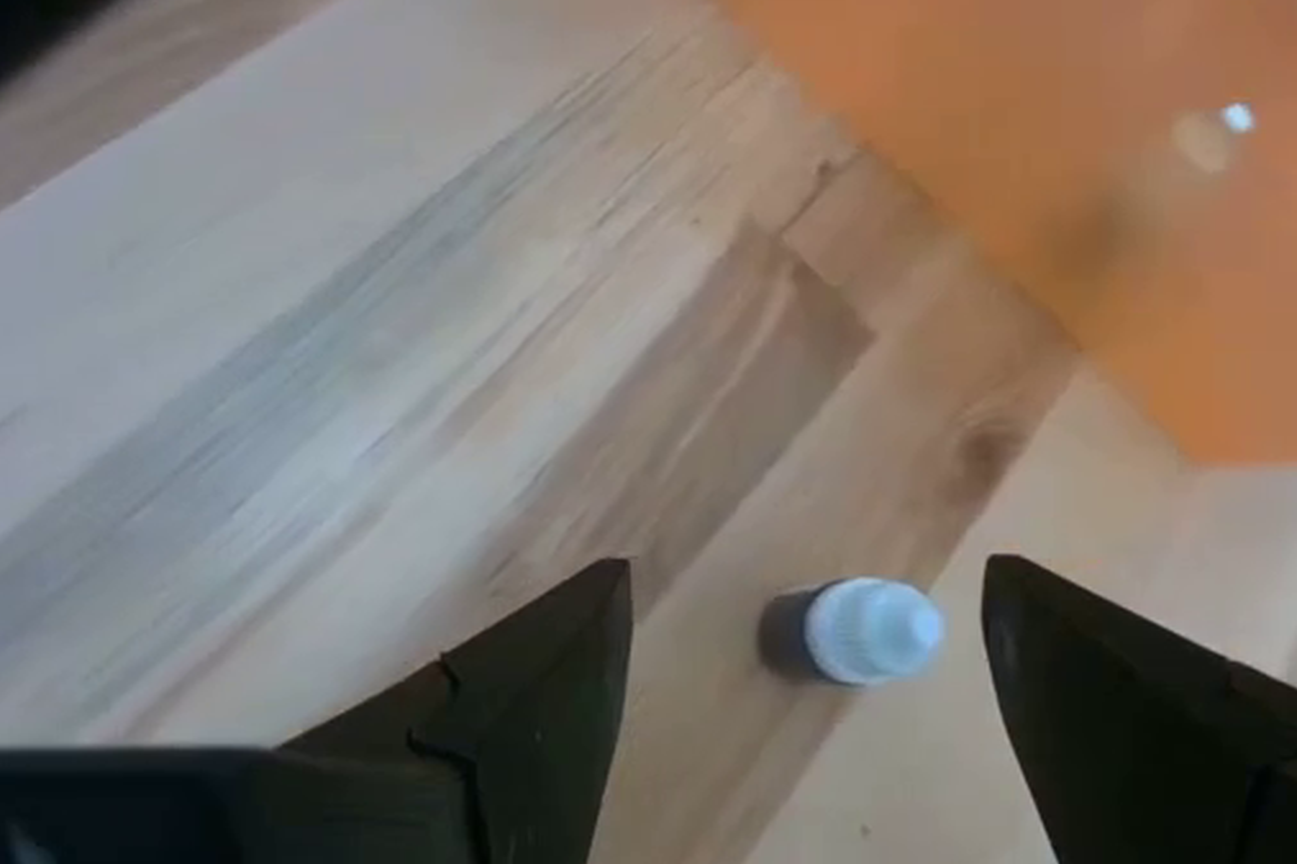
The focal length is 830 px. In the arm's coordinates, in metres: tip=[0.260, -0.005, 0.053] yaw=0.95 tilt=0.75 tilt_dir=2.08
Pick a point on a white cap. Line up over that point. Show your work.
White cap: at (872, 616)
Spot straight below the gripper: (685, 640)
Error right in the image ≈ 0.018 m
Error up in the image ≈ 0.001 m
Image right, in the arm's axes = (cos(yaw), sin(yaw)) = (cos(0.95), sin(0.95)) = (0.582, 0.813)
Image up, in the arm's axes = (-sin(yaw), cos(yaw)) = (-0.813, 0.582)
Move = error right × image right + error up × image up = 0.018 × (0.582, 0.813) + 0.001 × (-0.813, 0.582) = (0.010, 0.015) m
Goal = tip + move = (0.260, -0.005) + (0.010, 0.015) = (0.270, 0.010) m
Length of the move = √(0.010² + 0.015²) = 0.018 m
Lined up before moving (within 0.02 m)? 0.018 < 0.02, so yes
